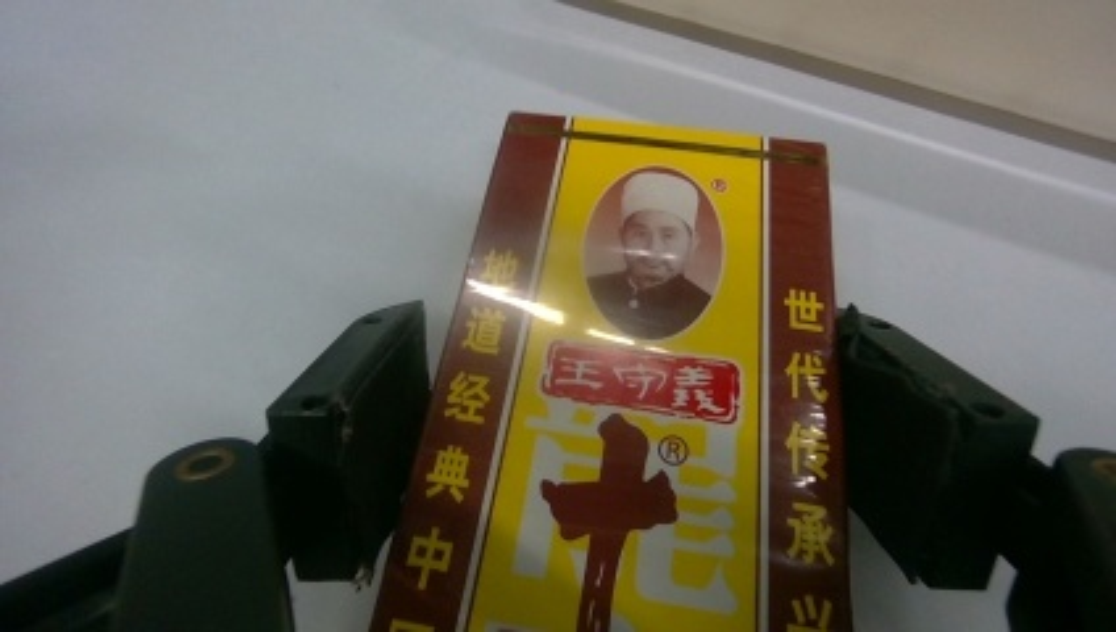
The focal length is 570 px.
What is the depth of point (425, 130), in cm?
13.7
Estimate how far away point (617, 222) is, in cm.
9.5
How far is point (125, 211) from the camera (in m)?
0.128
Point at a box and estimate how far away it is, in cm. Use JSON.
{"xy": [625, 496], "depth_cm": 7.5}
